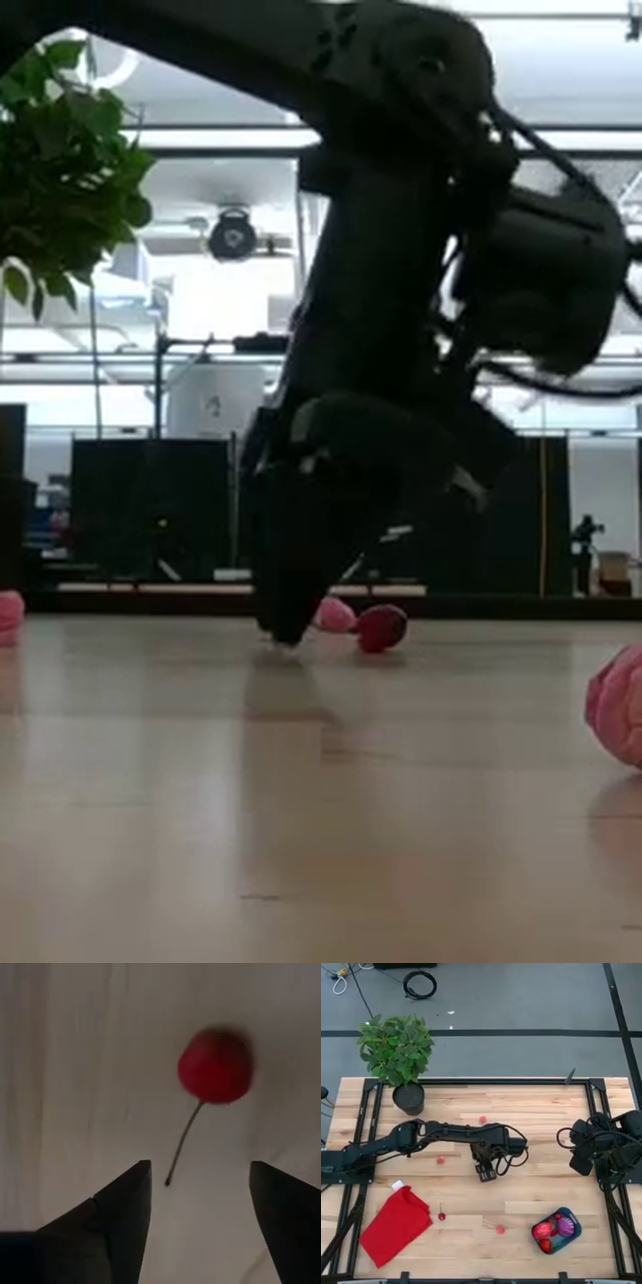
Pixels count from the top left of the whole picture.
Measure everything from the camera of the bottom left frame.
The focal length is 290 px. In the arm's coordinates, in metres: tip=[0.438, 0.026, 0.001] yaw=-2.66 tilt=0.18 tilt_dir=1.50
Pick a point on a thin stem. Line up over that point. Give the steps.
Thin stem: at (184, 1135)
Going straight down, the gripper lands at: (202, 1160)
Error right in the picture ≈ -0.007 m
Error up in the picture ≈ 0.012 m
Picture right, in the arm's axes = (cos(yaw), sin(yaw)) = (cos(-2.66), sin(-2.66)) = (-0.886, -0.463)
Picture up, in the arm's axes = (-sin(yaw), cos(yaw)) = (0.463, -0.886)
Move = error right × picture right + error up × picture up = -0.007 × (-0.886, -0.463) + 0.012 × (0.463, -0.886) = (0.012, -0.007) m
Goal = tip + move = (0.438, 0.026) + (0.012, -0.007) = (0.450, 0.019) m
Length of the move = √(0.012² + (-0.007)²) = 0.014 m
Lined up already (within 0.02 m)? 0.014 < 0.02, so yes
